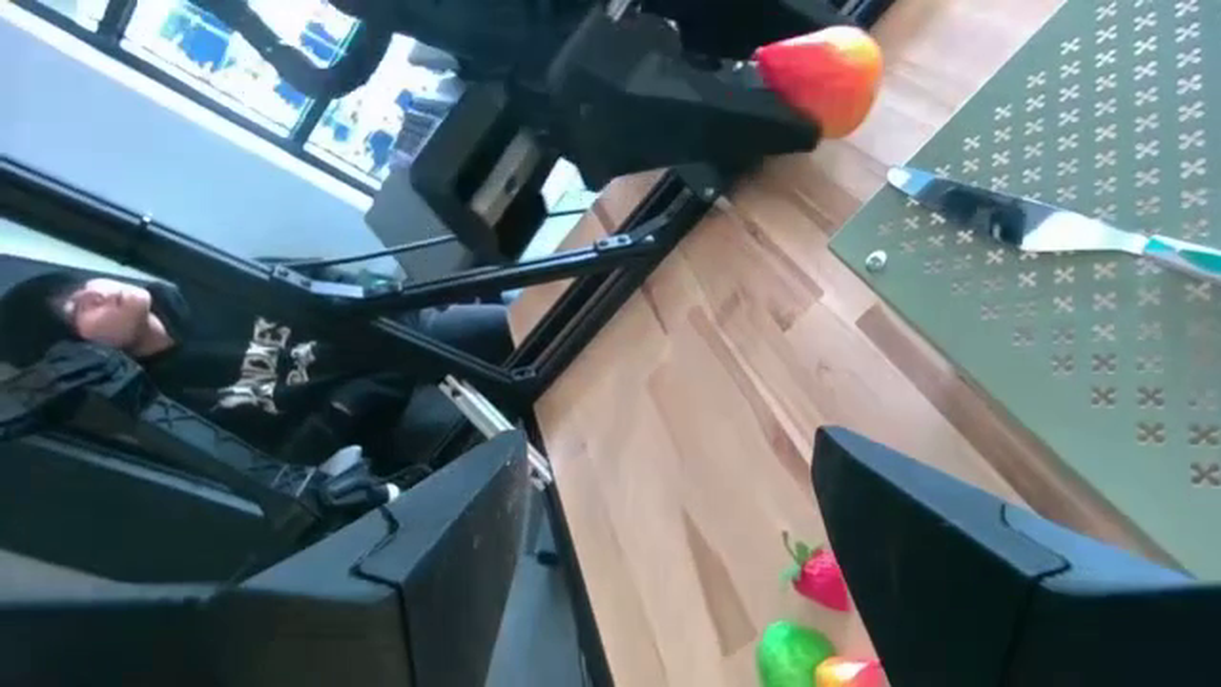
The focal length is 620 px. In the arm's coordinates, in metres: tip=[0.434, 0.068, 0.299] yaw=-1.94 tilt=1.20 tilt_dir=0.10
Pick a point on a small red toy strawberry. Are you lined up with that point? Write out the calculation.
Small red toy strawberry: at (815, 573)
Spot straight below the gripper: (1159, 648)
Error right in the image ≈ -0.141 m
Error up in the image ≈ 0.055 m
Image right, in the arm's axes = (cos(yaw), sin(yaw)) = (cos(-1.94), sin(-1.94)) = (-0.361, -0.933)
Image up, in the arm's axes = (-sin(yaw), cos(yaw)) = (0.933, -0.361)
Move = error right × image right + error up × image up = -0.141 × (-0.361, -0.933) + 0.055 × (0.933, -0.361) = (0.102, 0.112) m
Target = tip + move = (0.434, 0.068) + (0.102, 0.112) = (0.536, 0.180) m
Length of the move = √(0.102² + 0.112²) = 0.151 m
Lined up (within 0.02 m)? 0.151 ≥ 0.02, so no
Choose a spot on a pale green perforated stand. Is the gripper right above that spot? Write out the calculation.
Pale green perforated stand: at (1082, 333)
Spot straight below the gripper: (1159, 648)
Error right in the image ≈ 0.046 m, ignoring height (the point only appears left of the landing spot because of the viewpoint)
Error up in the image ≈ 0.072 m
Image right, in the arm's axes = (cos(yaw), sin(yaw)) = (cos(-1.94), sin(-1.94)) = (-0.361, -0.933)
Image up, in the arm's axes = (-sin(yaw), cos(yaw)) = (0.933, -0.361)
Move = error right × image right + error up × image up = 0.046 × (-0.361, -0.933) + 0.072 × (0.933, -0.361) = (0.051, -0.069) m
Target = tip + move = (0.434, 0.068) + (0.051, -0.069) = (0.485, -0.001) m
Length of the move = √(0.051² + (-0.069)²) = 0.086 m
Lined up (within 0.02 m)? 0.086 ≥ 0.02, so no
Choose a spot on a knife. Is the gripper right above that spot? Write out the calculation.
Knife: at (1033, 226)
Spot straight below the gripper: (1159, 648)
Error right in the image ≈ 0.049 m, ignoring height (the point only appears left of the landing spot because of the viewpoint)
Error up in the image ≈ 0.118 m
Image right, in the arm's axes = (cos(yaw), sin(yaw)) = (cos(-1.94), sin(-1.94)) = (-0.361, -0.933)
Image up, in the arm's axes = (-sin(yaw), cos(yaw)) = (0.933, -0.361)
Move = error right × image right + error up × image up = 0.049 × (-0.361, -0.933) + 0.118 × (0.933, -0.361) = (0.092, -0.088) m
Target = tip + move = (0.434, 0.068) + (0.092, -0.088) = (0.526, -0.020) m
Length of the move = √(0.092² + (-0.088)²) = 0.127 m
Lined up (within 0.02 m)? 0.127 ≥ 0.02, so no
